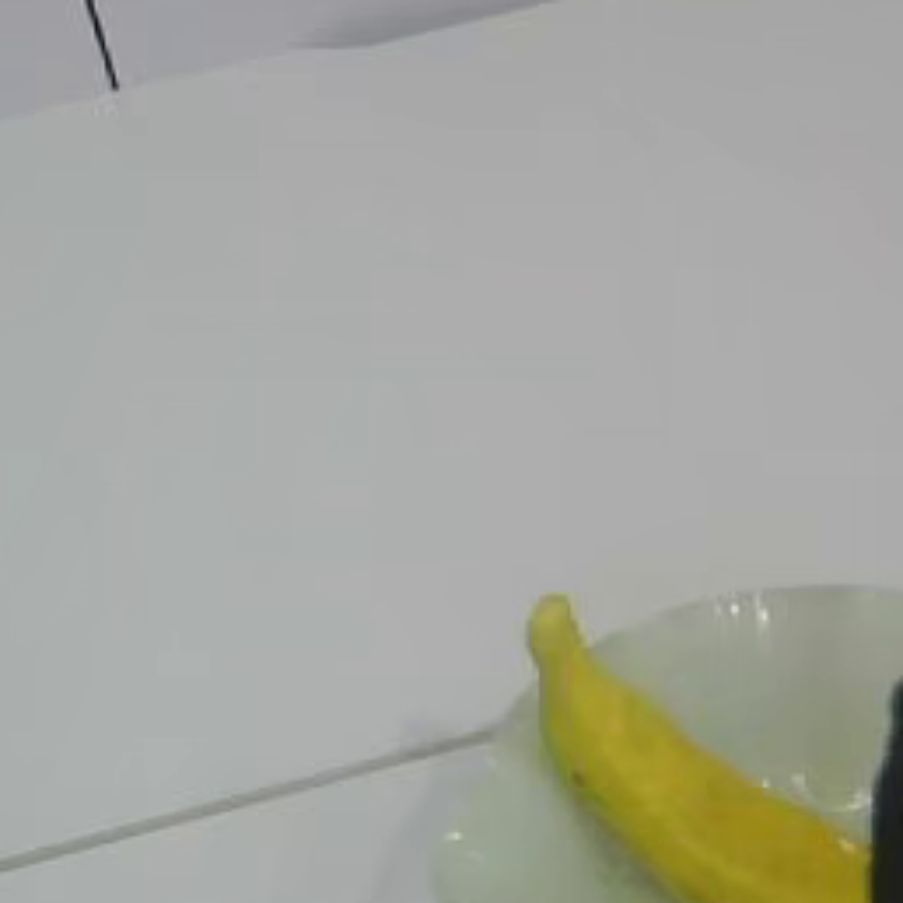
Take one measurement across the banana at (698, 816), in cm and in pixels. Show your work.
True span: about 4.0 cm
Opposite edges: (652, 873), (736, 771)
Span in pixels = sqrt((736 - 652)^2 + (873 - 771)^2) = 132 px
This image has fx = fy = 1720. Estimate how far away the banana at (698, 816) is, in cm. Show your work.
Distance from the camera = focal length * true span / span in pixels = 1720 * 4.0 / 132 = 52.1 cm
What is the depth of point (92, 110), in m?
1.085
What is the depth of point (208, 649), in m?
0.670
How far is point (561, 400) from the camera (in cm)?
75.4
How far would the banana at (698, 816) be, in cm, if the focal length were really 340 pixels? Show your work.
Distance from the camera = focal length * true span / span in pixels = 340 * 4.0 / 132 = 10.3 cm
